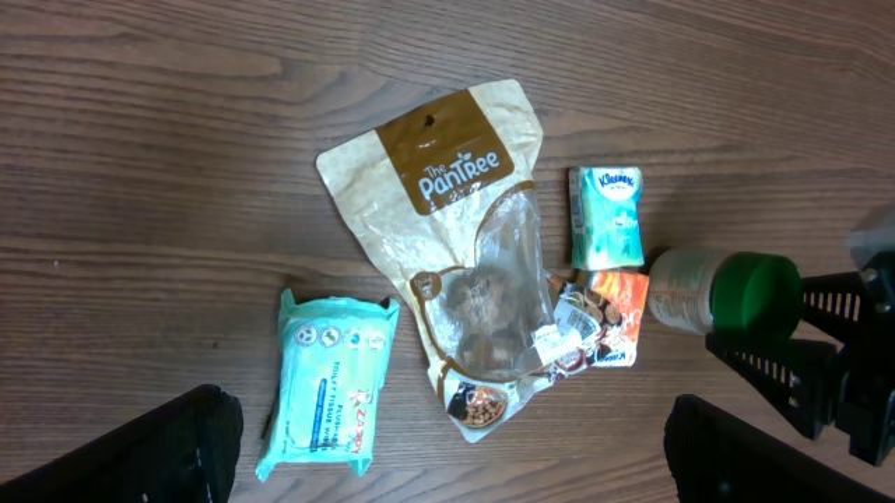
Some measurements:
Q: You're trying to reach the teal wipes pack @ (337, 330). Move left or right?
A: left
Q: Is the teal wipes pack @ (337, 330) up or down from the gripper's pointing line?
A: down
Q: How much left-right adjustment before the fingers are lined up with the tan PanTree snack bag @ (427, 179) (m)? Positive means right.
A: -0.014
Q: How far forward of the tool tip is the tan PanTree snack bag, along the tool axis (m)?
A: 0.206
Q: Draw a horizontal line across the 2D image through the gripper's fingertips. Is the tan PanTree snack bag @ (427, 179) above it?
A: yes
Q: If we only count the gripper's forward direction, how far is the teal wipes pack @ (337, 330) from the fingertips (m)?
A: 0.170
